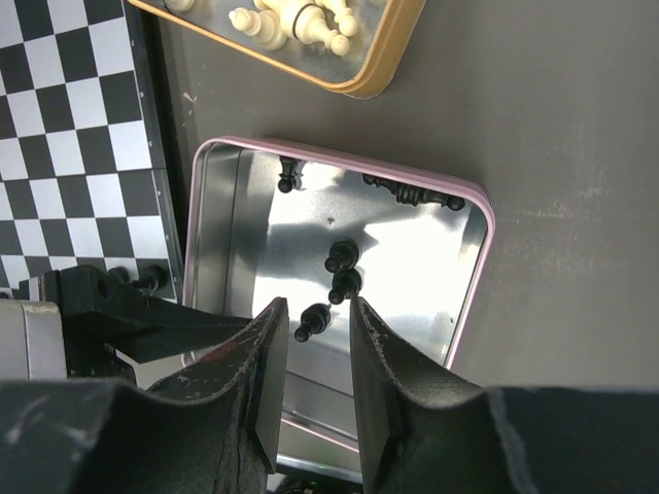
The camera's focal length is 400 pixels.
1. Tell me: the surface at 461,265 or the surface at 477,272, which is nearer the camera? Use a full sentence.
For the surface at 461,265 versus the surface at 477,272, closer to the camera is the surface at 477,272.
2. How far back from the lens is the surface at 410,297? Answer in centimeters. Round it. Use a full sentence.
The estimated depth of the surface at 410,297 from the camera is 28cm.
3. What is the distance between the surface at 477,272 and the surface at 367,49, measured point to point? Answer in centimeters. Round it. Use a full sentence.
The 3D distance between the surface at 477,272 and the surface at 367,49 comes to 15cm.
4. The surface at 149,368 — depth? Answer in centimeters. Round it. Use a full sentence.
From the lens, the surface at 149,368 is about 40cm away.
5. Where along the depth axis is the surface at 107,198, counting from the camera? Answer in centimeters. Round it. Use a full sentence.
From where the picture was taken, the surface at 107,198 is about 33cm away.
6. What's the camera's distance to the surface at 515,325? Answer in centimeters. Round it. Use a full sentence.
The camera is separated from the surface at 515,325 by 26cm.
